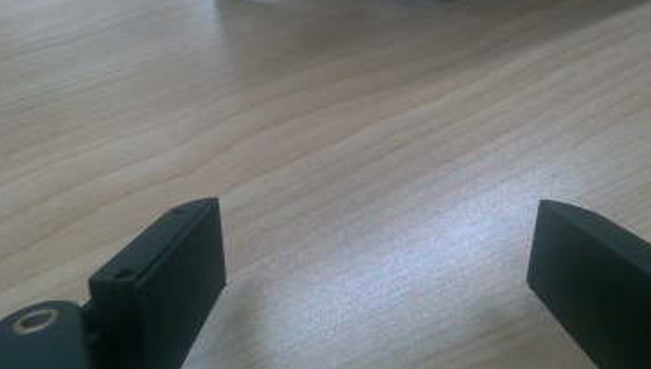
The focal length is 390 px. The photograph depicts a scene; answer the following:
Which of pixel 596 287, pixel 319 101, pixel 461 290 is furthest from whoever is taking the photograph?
pixel 319 101

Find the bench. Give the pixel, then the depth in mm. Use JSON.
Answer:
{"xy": [340, 114], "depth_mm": 116}

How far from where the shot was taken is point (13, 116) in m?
0.125

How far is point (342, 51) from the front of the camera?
0.442 ft

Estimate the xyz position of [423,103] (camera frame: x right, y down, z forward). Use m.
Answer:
(0.030, -0.024, 0.117)

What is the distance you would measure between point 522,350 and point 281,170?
0.069m

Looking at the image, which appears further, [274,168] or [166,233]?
[274,168]

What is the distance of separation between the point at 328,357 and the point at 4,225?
8.7cm

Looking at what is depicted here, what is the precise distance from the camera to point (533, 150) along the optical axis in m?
0.103

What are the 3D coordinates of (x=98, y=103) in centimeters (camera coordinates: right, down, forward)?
(-7.2, -2.6, 12.7)

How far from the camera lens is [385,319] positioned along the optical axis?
0.259 feet

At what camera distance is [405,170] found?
0.335ft

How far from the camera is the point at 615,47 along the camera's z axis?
0.127 m

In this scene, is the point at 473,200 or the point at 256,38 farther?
the point at 256,38

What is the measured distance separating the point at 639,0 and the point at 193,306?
0.183m

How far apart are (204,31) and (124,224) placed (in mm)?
83

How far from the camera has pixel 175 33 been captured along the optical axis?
0.148m

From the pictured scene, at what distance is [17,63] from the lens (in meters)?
0.143
